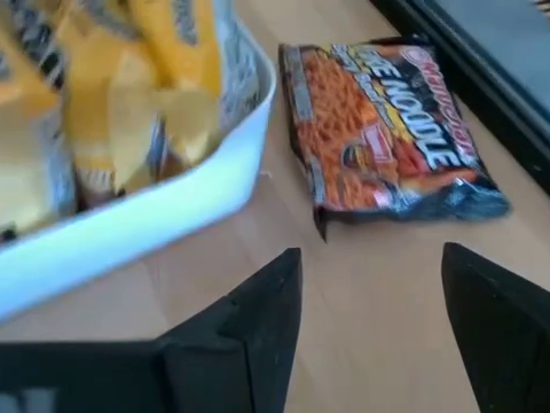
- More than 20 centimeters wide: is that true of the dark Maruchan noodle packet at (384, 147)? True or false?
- False
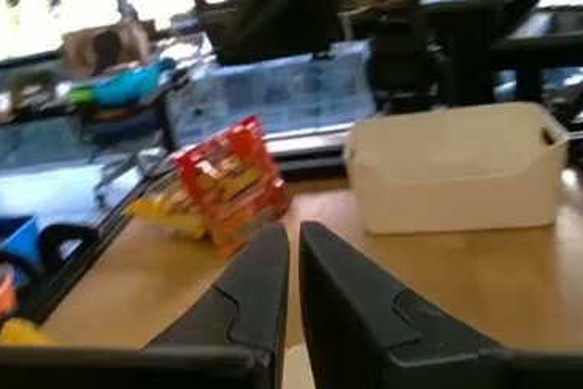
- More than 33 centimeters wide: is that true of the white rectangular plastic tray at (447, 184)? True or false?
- False
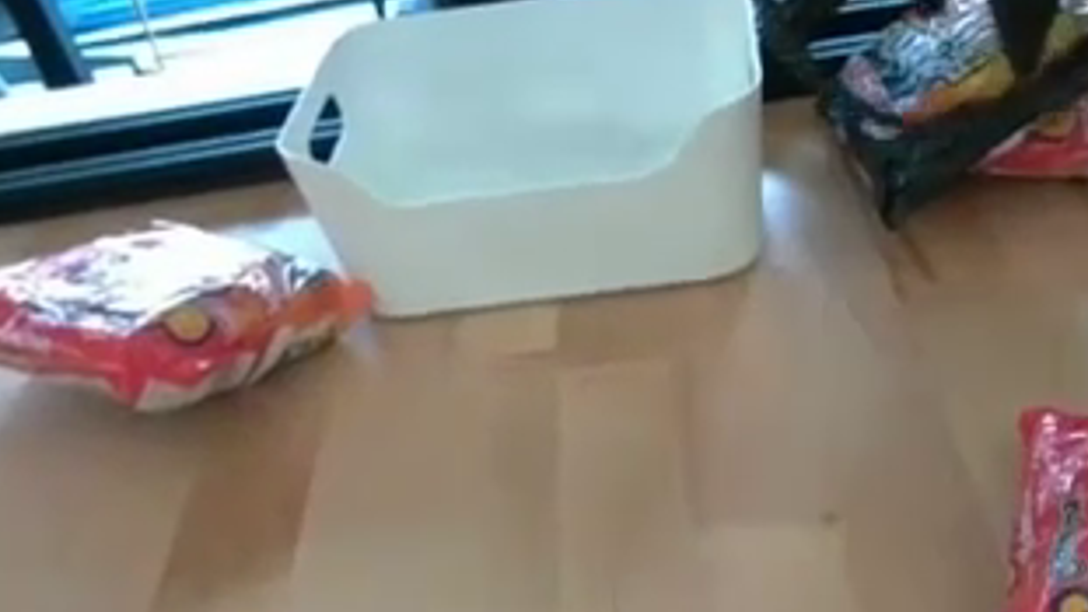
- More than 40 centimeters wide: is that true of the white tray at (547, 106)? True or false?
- False
